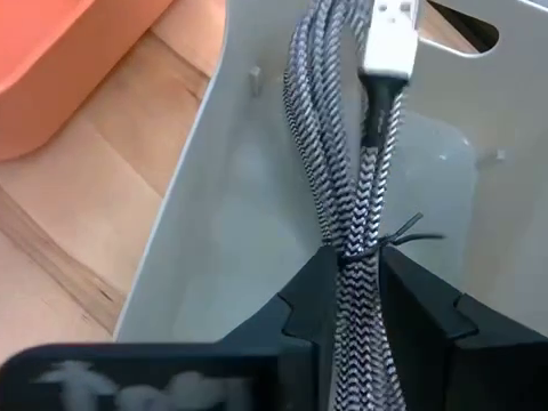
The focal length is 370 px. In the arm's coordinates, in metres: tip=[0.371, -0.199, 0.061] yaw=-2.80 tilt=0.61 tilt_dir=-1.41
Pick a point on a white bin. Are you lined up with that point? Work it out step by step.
White bin: pixel (518, 107)
Spot straight below the gripper: (366, 266)
Gap right in the picture ≈ 0.074 m
Gap up in the picture ≈ 0.070 m
Picture right, in the arm's axes = (cos(yaw), sin(yaw)) = (cos(-2.80), sin(-2.80)) = (-0.942, -0.335)
Picture up, in the arm's axes = (-sin(yaw), cos(yaw)) = (0.335, -0.942)
Move = gap right · picture right + gap up · picture up = 0.074 · (-0.942, -0.335) + 0.070 · (0.335, -0.942) = (-0.046, -0.091) m
New position = tip + move = (0.371, -0.199) + (-0.046, -0.091) = (0.325, -0.290) m
Length of the move = √((-0.046)² + (-0.091)²) = 0.102 m
Lined up (within 0.02 m)? 0.102 ≥ 0.02, so no
